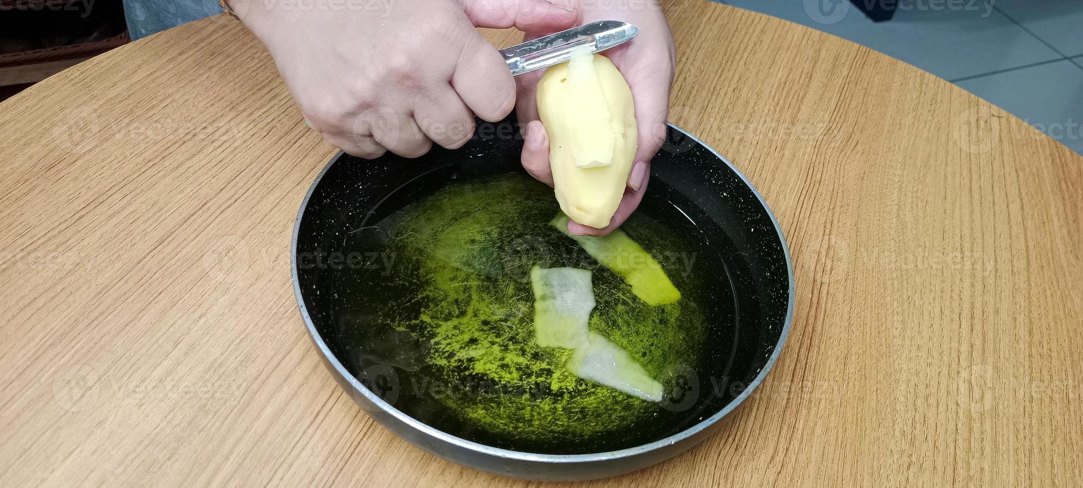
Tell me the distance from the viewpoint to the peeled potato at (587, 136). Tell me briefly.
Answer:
Close to 44 centimetres.
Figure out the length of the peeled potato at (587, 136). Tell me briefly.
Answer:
Somewhere around 9 centimetres.
